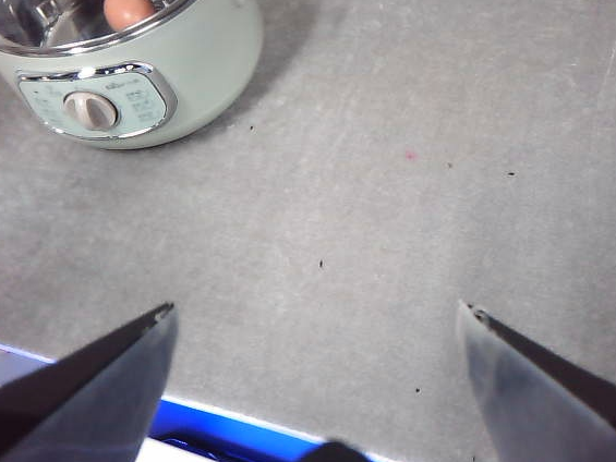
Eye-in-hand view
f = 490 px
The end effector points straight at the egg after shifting eighteen centimetres left and nine centimetres up.
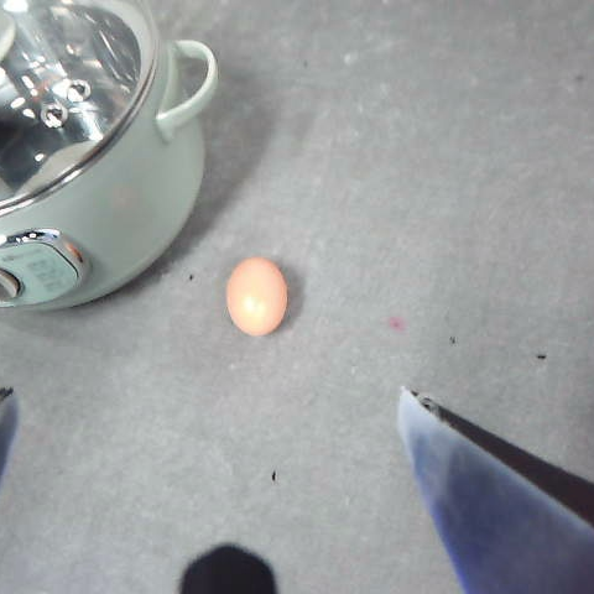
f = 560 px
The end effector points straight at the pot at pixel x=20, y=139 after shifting seventeen centimetres left and two centimetres up.
